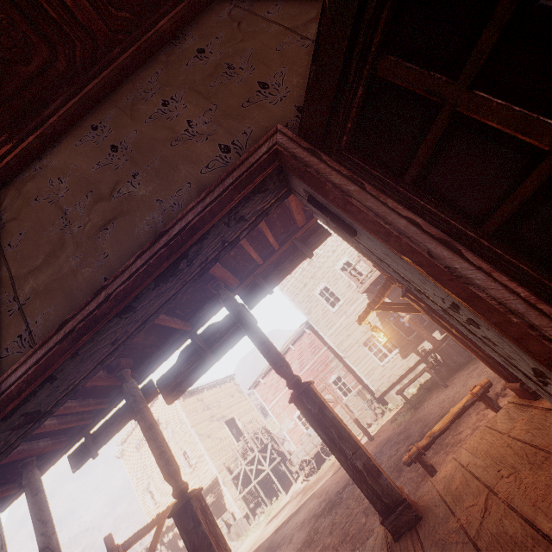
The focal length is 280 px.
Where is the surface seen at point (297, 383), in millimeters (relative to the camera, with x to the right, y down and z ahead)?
(281, 1373, 3529)

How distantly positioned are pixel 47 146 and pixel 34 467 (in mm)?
4949

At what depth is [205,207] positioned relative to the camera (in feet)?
4.09

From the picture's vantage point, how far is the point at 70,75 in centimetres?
194

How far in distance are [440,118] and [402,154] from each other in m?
0.36

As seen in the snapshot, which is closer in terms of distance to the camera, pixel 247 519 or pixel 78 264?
pixel 78 264

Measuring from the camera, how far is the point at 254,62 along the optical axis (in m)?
1.66

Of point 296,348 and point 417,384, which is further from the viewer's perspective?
point 296,348

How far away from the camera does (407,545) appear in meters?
2.51

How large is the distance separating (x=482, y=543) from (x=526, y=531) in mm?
349

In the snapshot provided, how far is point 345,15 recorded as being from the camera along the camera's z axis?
35.0 inches

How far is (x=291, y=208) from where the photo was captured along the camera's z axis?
14.2 ft

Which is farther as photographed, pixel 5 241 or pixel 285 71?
pixel 5 241

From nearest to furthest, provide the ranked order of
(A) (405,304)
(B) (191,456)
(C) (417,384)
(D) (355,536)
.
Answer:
(A) (405,304) → (D) (355,536) → (C) (417,384) → (B) (191,456)

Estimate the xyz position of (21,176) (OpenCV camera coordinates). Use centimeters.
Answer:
(-180, -70, 195)

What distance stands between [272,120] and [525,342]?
1.42 m

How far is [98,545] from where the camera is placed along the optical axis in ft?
238

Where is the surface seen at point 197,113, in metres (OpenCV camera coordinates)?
(-0.47, -0.97, 1.65)

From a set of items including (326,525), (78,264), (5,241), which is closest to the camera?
(78,264)

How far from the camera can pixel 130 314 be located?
4.43 ft

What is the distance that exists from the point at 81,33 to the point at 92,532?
115491 mm

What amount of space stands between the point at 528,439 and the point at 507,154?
8.72ft

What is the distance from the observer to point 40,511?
391 centimetres
